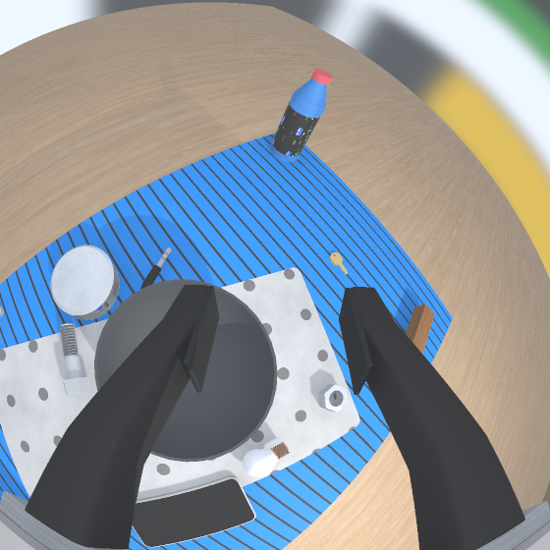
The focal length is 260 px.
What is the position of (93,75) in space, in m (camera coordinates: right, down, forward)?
(-1.372, -1.513, 1.204)

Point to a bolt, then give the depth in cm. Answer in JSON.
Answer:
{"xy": [73, 363], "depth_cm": 20.8}

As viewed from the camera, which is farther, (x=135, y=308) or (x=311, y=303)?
(x=311, y=303)

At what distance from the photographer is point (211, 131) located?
1.26m

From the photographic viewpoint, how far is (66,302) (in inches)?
8.61

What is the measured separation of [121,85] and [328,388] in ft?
6.70

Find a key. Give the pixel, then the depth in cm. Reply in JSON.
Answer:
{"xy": [338, 261], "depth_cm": 38.7}

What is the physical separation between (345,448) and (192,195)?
0.41 meters

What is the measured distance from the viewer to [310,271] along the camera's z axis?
0.37 m

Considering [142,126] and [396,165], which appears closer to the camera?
[142,126]

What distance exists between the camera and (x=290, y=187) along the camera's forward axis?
1.373 feet

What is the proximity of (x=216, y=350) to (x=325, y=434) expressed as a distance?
17.8 cm

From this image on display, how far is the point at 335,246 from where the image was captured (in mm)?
401

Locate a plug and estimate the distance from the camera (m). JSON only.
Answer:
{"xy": [155, 270], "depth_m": 0.290}

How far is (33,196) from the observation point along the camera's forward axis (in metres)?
0.82

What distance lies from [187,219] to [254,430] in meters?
0.28

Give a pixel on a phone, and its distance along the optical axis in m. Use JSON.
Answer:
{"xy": [192, 513], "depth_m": 0.196}

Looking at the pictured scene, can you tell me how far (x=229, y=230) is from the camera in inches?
13.89

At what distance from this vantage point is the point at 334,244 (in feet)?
1.32

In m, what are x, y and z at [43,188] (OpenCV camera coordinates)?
(-1.110, -0.417, 0.847)

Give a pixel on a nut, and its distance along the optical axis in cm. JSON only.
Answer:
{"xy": [339, 400], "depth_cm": 30.2}

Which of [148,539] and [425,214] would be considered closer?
[148,539]

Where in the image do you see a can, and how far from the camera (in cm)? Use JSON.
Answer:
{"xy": [84, 283], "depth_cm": 23.4}
